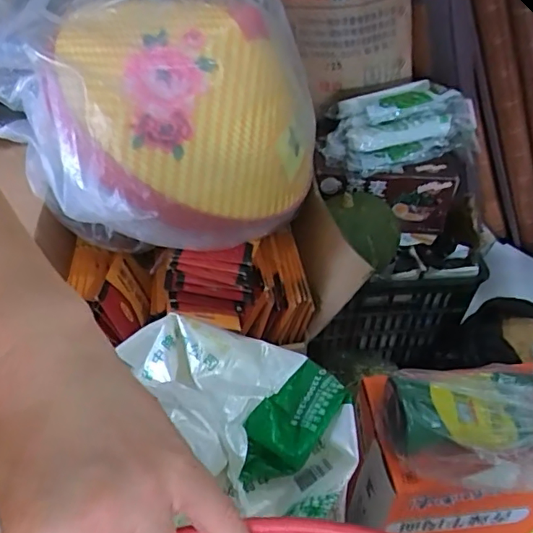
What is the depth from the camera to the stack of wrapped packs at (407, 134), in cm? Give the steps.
Edges: (319, 144), (476, 125)
True size across the view ≈ 28.8 cm
Size in pixels = √((476 − 319)² + (144 − 125)²) = 158 px
Focal length ≈ 530 px
Depth = focal length × true size / size in pixels = 530 × 28.8 / 158 = 96.6 cm
